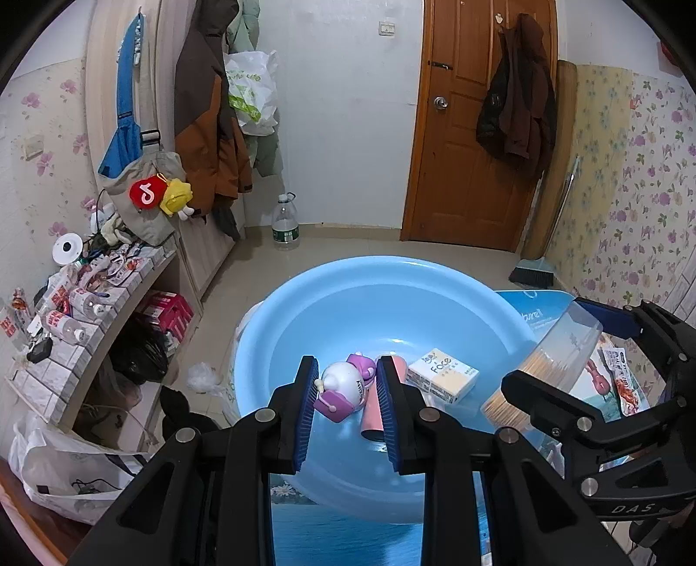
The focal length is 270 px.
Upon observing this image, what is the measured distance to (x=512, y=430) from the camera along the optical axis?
64 millimetres

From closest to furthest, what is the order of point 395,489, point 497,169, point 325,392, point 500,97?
1. point 325,392
2. point 395,489
3. point 500,97
4. point 497,169

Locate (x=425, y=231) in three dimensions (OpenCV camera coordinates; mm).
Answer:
(506, -406, 1641)

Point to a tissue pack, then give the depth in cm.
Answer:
(444,380), 24.2 cm

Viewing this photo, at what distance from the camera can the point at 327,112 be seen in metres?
1.19

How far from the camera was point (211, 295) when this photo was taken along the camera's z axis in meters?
1.22

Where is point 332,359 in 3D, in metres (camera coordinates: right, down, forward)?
(-0.016, 0.070, 0.283)

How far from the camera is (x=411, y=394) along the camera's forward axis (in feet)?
0.30

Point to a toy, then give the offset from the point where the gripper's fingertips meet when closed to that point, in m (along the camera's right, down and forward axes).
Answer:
(342, 386), offset (-0.002, 0.002, -0.028)

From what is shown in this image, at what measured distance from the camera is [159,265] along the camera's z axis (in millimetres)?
750

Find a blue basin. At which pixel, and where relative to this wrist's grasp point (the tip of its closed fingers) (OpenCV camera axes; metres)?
(305, 314), offset (-0.041, -0.016, 0.129)

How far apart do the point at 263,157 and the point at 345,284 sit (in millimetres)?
1132

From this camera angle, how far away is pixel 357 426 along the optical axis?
0.23 meters

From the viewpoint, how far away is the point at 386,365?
0.11 meters

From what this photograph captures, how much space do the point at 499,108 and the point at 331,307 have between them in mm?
1440

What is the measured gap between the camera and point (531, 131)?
97.5 centimetres

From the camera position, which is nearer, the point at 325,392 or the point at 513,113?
the point at 325,392

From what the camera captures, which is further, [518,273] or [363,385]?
[518,273]

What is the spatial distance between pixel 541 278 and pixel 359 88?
150.0 centimetres

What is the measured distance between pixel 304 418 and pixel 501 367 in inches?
8.55
